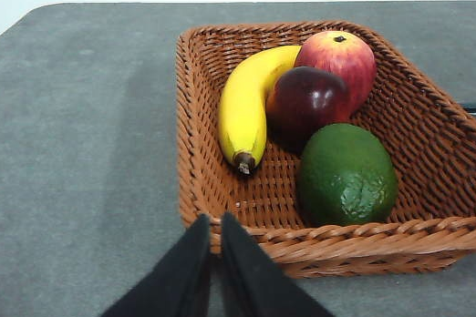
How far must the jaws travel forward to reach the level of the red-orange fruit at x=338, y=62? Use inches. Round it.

9 in

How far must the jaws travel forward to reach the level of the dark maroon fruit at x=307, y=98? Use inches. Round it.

7 in

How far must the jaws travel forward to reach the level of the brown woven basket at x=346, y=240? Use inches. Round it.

2 in

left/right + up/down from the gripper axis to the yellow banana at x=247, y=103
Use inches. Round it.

right: 1 in; down: 1 in

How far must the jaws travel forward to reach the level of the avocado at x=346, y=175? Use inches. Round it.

4 in

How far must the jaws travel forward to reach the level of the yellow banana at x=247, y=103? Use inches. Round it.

8 in

